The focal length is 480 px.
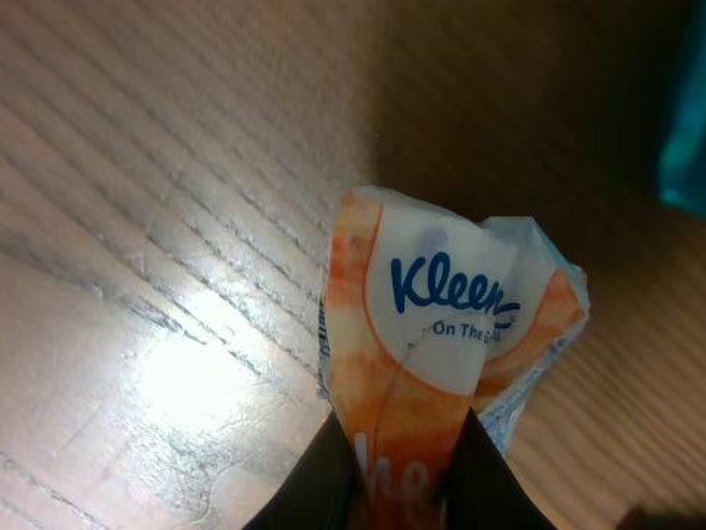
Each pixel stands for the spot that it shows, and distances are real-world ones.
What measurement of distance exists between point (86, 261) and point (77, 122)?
34 mm

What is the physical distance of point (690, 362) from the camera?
0.126 meters

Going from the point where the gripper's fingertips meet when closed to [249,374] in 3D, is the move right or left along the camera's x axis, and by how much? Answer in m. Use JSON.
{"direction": "left", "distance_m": 0.035}

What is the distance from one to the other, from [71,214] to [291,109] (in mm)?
61

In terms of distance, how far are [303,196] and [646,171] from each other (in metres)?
0.084

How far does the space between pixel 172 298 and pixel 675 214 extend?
0.429ft

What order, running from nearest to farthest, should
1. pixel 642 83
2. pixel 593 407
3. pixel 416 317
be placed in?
pixel 416 317
pixel 642 83
pixel 593 407

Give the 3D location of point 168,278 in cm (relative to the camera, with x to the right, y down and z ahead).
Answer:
(-4.7, 0.4, 12.7)

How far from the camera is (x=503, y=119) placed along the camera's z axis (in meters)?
0.109

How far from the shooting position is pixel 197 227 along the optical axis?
0.122 meters

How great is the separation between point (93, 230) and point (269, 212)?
45 millimetres

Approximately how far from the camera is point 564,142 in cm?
11.0

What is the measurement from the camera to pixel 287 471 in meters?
0.145

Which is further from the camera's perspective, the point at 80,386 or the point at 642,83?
the point at 80,386

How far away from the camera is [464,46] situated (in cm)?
10.5

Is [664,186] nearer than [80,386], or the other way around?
[664,186]

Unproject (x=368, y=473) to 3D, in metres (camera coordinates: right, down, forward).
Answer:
(0.002, 0.030, 0.069)

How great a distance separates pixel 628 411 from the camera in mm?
132

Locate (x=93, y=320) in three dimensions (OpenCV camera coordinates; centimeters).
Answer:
(-6.9, 1.5, 13.2)

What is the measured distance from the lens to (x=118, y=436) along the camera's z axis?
0.473ft

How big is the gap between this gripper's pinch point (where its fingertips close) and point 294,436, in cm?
5.4

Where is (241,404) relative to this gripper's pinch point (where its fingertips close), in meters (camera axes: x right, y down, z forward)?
(-0.038, 0.006, 0.043)

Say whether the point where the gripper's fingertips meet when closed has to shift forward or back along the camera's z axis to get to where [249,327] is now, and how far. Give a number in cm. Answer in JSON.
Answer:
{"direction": "forward", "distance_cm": 3.5}

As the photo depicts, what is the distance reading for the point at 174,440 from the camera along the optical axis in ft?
0.471

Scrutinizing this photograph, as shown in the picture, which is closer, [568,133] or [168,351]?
[568,133]

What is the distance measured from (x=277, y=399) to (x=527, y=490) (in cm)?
8.2

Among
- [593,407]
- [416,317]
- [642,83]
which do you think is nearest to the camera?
[416,317]
